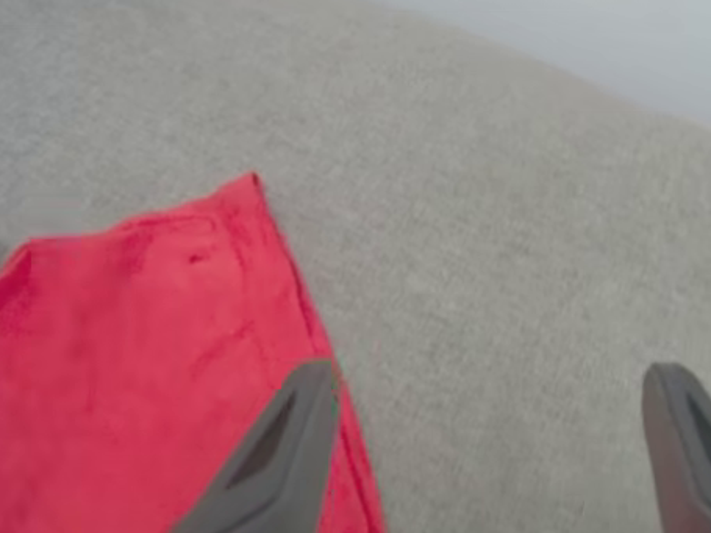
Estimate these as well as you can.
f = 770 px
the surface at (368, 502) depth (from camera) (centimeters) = 23.8
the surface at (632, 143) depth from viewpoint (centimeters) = 34.0
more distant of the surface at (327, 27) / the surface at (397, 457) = surface at (327, 27)
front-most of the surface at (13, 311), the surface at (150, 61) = surface at (13, 311)
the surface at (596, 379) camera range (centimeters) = 26.4
